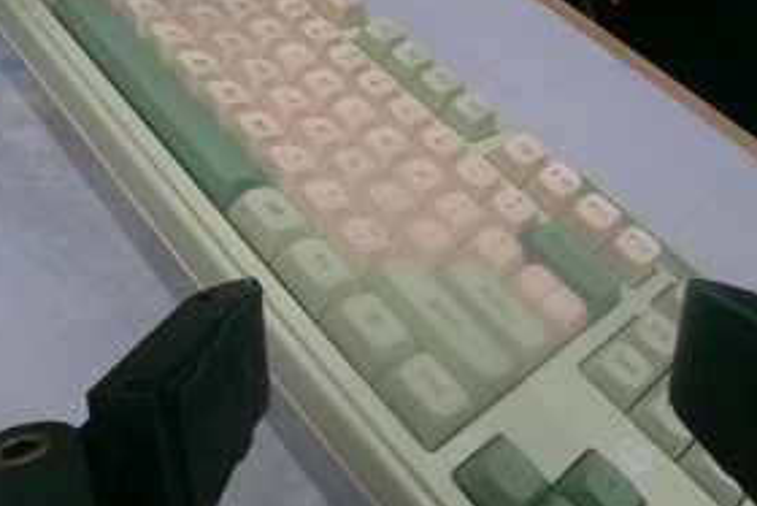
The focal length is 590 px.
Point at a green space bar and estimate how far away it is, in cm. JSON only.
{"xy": [179, 120], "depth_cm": 18.7}
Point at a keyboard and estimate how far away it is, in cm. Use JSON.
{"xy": [325, 171], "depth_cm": 19.7}
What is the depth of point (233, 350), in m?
0.083
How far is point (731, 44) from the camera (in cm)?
154.4
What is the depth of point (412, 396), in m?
0.149
